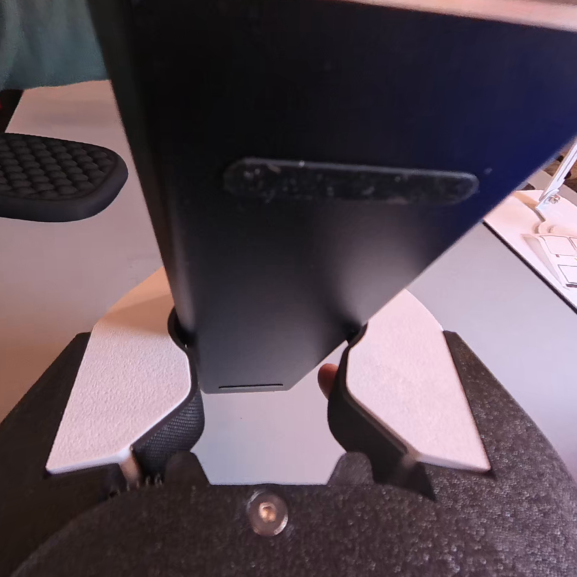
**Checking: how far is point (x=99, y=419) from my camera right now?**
6.5cm

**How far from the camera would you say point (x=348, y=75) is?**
3.4cm

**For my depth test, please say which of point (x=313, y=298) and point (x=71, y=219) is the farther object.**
Point (x=71, y=219)

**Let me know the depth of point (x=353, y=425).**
7.2cm

